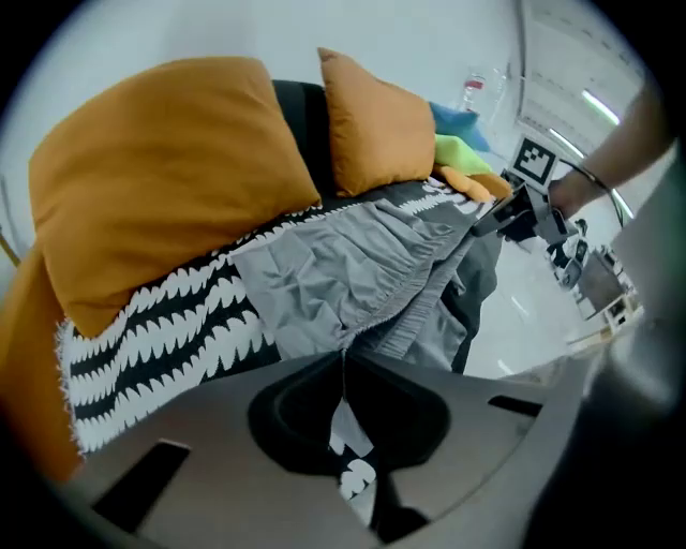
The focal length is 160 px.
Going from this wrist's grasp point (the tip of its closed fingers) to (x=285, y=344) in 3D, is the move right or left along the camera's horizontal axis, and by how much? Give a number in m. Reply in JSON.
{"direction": "left", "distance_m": 0.066}

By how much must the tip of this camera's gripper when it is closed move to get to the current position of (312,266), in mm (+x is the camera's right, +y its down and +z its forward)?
(-46, -60, 92)

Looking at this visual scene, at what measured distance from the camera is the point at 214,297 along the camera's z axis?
0.164 m

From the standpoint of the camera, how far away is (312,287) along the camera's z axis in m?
0.181

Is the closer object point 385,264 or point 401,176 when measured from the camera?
point 385,264

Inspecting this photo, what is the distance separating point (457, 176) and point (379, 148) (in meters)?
0.493

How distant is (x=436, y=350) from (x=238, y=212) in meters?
0.340

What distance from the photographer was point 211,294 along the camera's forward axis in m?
0.167

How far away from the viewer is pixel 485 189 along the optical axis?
584 millimetres

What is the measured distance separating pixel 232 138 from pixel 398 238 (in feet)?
1.082

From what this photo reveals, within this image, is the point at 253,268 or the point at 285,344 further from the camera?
the point at 253,268

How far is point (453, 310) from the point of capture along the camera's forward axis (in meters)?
0.225

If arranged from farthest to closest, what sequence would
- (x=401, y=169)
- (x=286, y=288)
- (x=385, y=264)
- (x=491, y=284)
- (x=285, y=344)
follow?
(x=401, y=169), (x=491, y=284), (x=385, y=264), (x=286, y=288), (x=285, y=344)

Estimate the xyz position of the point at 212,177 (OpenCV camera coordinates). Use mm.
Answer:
(-185, -134, 174)

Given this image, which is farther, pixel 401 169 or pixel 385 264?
pixel 401 169

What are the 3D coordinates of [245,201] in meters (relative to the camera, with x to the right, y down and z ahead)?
(-0.151, -0.110, 0.219)

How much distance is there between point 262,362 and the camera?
5.54 inches

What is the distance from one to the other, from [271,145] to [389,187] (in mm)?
378

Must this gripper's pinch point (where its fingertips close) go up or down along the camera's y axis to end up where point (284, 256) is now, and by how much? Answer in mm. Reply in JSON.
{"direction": "up", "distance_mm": 75}

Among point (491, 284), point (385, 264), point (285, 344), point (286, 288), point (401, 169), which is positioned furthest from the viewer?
point (401, 169)

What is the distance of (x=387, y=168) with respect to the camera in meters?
0.414

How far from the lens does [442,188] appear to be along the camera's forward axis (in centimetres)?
59.7

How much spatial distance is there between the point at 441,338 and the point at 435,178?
0.794m

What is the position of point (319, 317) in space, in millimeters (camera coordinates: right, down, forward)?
(-23, 47, 158)

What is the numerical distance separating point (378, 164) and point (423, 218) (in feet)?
0.625

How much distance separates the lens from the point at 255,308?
167mm

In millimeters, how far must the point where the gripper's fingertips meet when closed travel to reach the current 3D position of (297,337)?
68
